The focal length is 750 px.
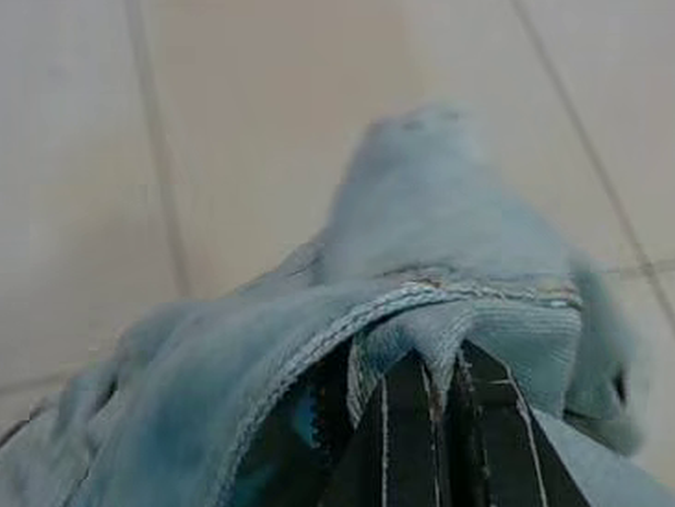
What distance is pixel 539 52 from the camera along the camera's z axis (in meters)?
1.114

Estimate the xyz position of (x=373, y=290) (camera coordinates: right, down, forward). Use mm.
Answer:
(6, 6, 116)

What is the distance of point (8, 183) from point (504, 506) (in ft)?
3.029

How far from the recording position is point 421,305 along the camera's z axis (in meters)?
0.114

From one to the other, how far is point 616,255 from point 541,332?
881 mm

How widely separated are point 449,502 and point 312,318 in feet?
0.170

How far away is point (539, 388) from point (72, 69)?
97.4 cm

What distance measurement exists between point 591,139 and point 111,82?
0.652 m

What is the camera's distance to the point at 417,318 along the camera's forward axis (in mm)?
110

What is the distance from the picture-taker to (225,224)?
0.902 metres

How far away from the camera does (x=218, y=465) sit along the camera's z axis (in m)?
0.119

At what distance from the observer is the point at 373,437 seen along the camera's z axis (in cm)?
8.4

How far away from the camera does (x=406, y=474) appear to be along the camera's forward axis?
7.8 centimetres

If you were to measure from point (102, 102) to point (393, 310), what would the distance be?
0.928 metres

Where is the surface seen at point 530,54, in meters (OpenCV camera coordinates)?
(0.289, -0.299, 1.111)

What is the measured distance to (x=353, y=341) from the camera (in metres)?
0.112

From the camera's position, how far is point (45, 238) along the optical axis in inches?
34.31

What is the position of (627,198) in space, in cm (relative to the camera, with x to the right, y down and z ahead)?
(39.4, -7.5, 99.4)
